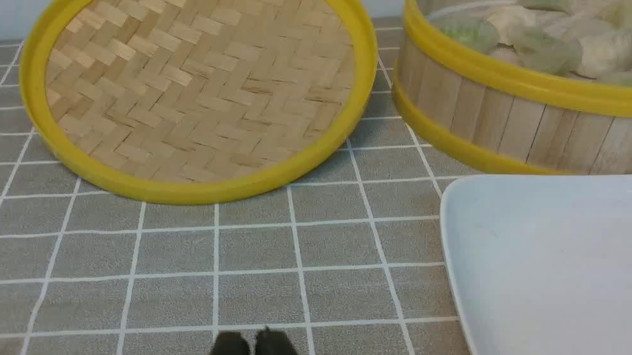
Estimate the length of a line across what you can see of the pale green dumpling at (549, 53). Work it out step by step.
True size ≈ 5.0 cm
Opposite edges: (511, 40), (578, 64)
Apparent size = √((578 − 511)² + (64 − 40)²) = 71 px
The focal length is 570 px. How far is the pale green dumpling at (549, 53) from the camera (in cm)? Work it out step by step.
Distance from the camera = focal length × true size / apparent size = 570 × 5.0 / 71 = 40.1 cm
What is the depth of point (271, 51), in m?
0.452
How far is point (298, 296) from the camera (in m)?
0.307
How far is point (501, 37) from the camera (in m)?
0.442
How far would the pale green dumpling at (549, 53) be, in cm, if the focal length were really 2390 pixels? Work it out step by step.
Distance from the camera = focal length × true size / apparent size = 2390 × 5.0 / 71 = 168.3 cm
